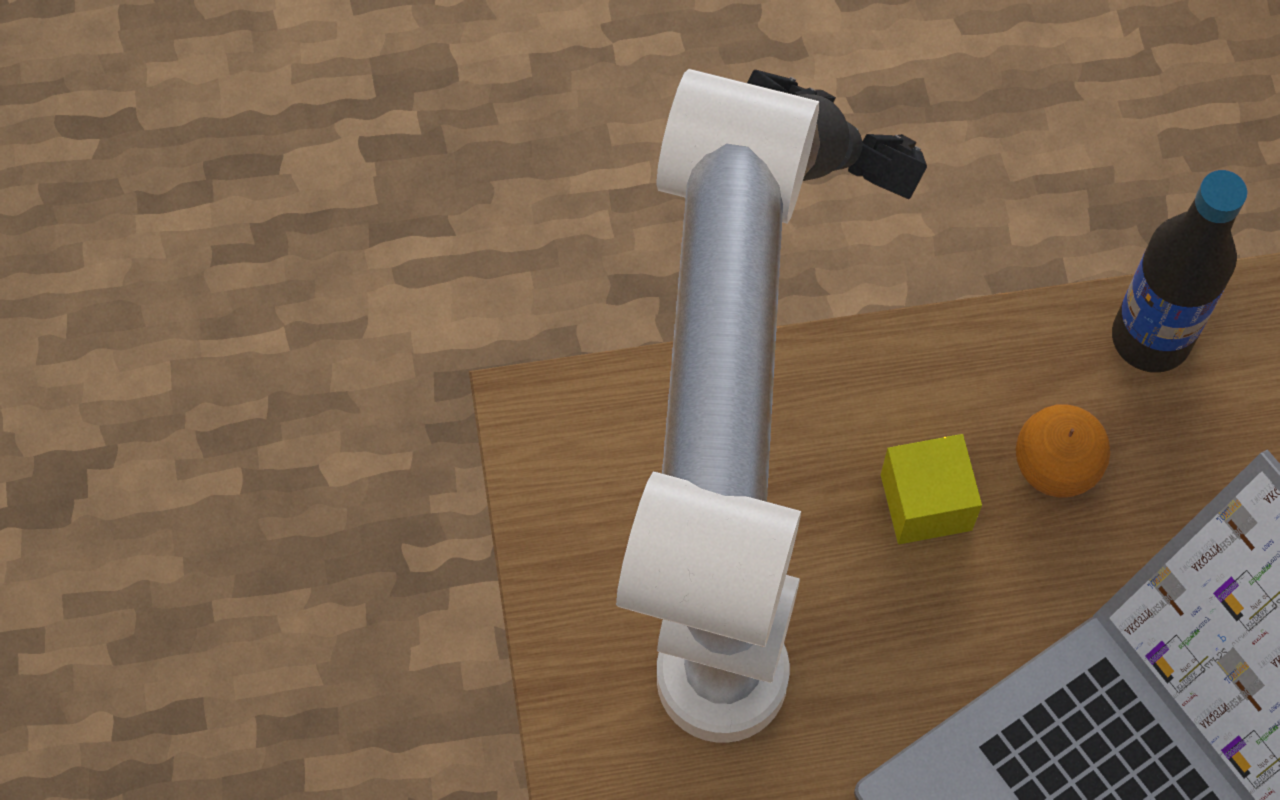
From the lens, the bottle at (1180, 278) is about 1.57 metres away.
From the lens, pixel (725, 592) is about 1.11 metres away.
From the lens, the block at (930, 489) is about 1.61 metres away.
